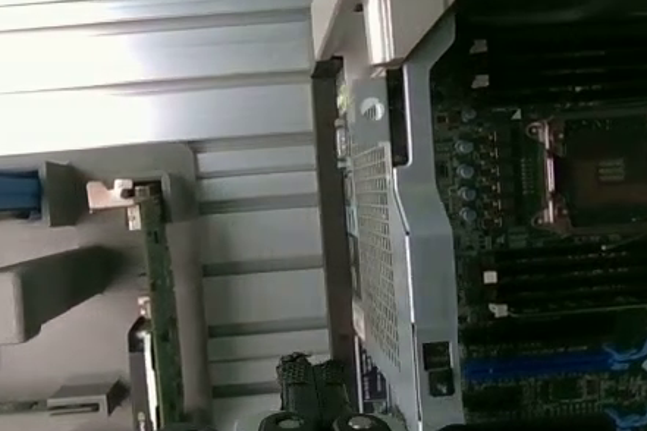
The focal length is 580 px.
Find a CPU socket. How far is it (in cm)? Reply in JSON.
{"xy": [609, 179], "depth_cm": 35.5}
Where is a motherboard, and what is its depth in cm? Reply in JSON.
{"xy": [593, 142], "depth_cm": 35.4}
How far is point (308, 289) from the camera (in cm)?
37.2
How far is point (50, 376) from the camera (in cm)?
36.6
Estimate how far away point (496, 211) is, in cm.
35.5
